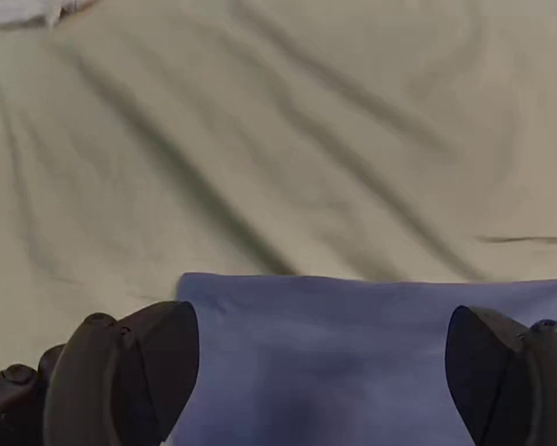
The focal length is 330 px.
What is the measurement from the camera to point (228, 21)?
10.91 inches

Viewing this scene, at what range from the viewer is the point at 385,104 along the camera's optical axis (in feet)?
0.75

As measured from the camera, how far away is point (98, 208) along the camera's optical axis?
0.18 m

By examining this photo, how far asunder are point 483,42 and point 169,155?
361 millimetres

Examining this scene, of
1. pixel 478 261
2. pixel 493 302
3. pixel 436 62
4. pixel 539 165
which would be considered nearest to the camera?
pixel 493 302

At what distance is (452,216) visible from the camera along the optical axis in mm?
186

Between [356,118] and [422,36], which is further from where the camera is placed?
[422,36]

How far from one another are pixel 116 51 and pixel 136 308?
0.23 meters

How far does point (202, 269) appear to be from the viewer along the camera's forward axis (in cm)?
17.1

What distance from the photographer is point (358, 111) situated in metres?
0.23

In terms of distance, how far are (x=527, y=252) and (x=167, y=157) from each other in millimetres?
242

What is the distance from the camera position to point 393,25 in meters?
0.29

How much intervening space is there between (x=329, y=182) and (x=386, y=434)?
14.2 cm

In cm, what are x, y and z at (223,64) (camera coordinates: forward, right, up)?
(24.5, -4.8, 12.6)

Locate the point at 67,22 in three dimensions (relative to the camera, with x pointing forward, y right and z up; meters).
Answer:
(0.284, -0.257, 0.213)

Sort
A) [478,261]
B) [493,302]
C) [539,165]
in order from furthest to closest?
[539,165] > [478,261] > [493,302]

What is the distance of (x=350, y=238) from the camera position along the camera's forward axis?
179mm

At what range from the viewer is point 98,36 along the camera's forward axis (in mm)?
268

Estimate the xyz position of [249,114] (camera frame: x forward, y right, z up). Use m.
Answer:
(0.220, -0.021, 0.074)

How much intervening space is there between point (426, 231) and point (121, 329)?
6.46 inches

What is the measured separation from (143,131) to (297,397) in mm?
187

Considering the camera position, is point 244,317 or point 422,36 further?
point 422,36

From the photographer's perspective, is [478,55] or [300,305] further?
[478,55]
